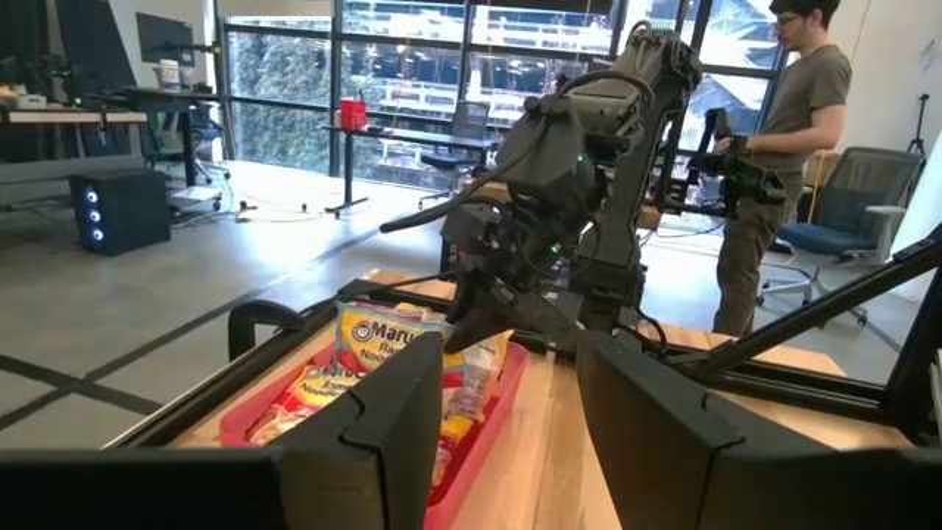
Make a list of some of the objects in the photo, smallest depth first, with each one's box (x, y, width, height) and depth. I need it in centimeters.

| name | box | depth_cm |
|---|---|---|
| red plastic tray | [424, 343, 104, 187] | 31.8 |
| red plastic tray | [219, 343, 115, 105] | 36.2 |
| red container | [219, 343, 309, 187] | 36.6 |
| ramen noodle packet | [247, 365, 118, 81] | 39.1 |
| ramen noodle packet | [336, 303, 116, 69] | 42.1 |
| black computer tower | [69, 169, 102, 87] | 301.2 |
| blue office chair | [757, 147, 166, 159] | 330.6 |
| black desk | [119, 87, 100, 100] | 339.5 |
| black monitor | [137, 12, 57, 54] | 341.6 |
| black monitor | [56, 0, 81, 96] | 375.2 |
| red container | [340, 100, 26, 30] | 421.5 |
| black desk | [322, 125, 174, 93] | 427.1 |
| black office chair | [418, 100, 72, 109] | 453.1 |
| black office chair | [190, 102, 38, 79] | 460.2 |

